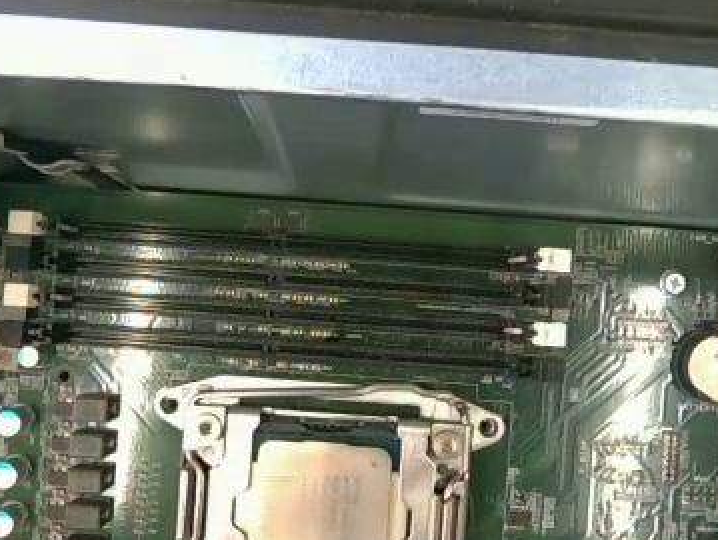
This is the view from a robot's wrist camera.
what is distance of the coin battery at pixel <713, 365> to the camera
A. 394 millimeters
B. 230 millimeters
B
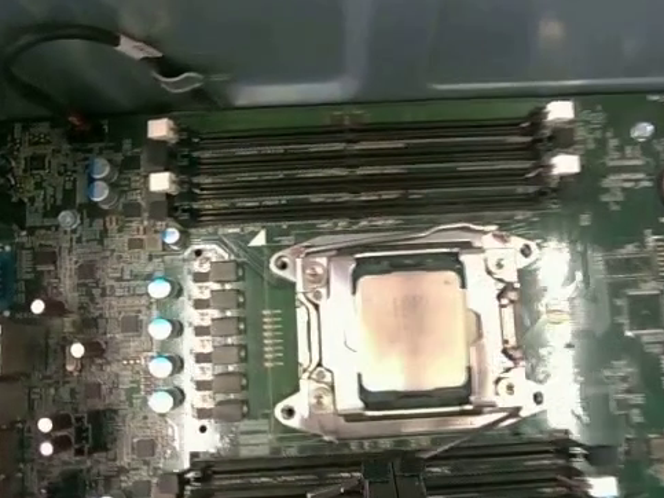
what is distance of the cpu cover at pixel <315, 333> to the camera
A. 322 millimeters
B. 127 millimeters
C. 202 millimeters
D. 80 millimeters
C
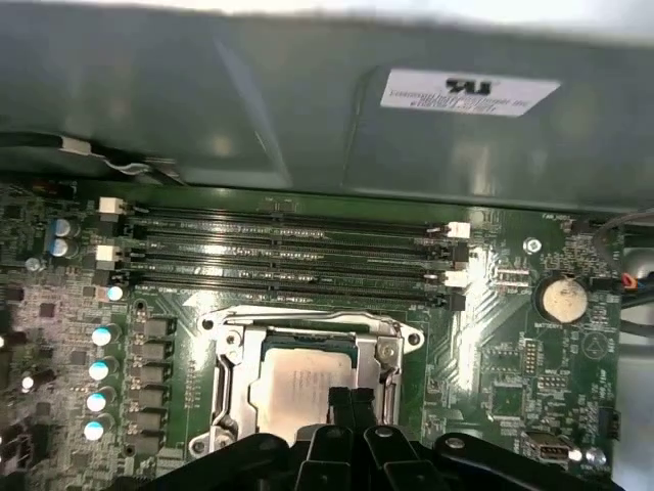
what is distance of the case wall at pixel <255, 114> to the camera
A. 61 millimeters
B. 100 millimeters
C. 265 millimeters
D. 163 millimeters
B
